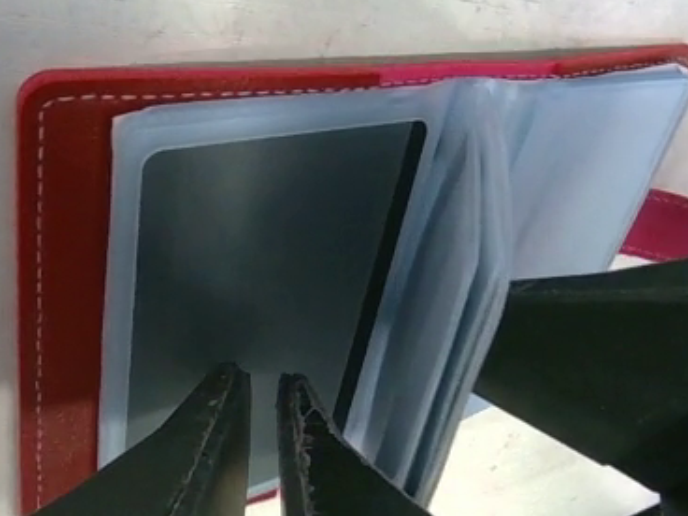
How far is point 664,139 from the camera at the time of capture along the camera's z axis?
0.669 ft

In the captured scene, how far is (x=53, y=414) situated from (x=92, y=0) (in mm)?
74

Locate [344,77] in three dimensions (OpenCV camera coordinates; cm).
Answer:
(0.0, -3.0, 13.6)

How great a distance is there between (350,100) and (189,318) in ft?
0.156

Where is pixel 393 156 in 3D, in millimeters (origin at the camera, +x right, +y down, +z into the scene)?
(9, -19, 151)

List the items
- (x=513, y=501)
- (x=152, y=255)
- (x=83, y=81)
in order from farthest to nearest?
(x=513, y=501) > (x=152, y=255) > (x=83, y=81)

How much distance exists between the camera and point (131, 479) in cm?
8.8

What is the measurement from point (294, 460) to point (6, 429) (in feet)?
0.242

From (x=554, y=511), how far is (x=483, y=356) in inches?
10.08

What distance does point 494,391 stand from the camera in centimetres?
17.9

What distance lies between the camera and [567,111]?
0.579ft

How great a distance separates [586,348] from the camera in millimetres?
166

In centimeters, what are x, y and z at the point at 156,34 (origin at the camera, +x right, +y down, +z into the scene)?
(-2.7, -3.1, 11.4)

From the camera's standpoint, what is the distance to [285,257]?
0.149 meters

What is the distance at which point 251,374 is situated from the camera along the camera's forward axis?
0.161 metres

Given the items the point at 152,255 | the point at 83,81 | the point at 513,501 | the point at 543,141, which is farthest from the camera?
the point at 513,501

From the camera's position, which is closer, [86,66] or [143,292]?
[86,66]

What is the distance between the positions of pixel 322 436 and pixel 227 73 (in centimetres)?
5.7

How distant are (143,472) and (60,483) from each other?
0.073 m

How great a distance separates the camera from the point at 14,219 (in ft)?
0.388

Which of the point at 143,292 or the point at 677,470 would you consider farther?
the point at 677,470

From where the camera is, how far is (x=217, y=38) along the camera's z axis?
0.120 m

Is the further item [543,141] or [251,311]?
[543,141]
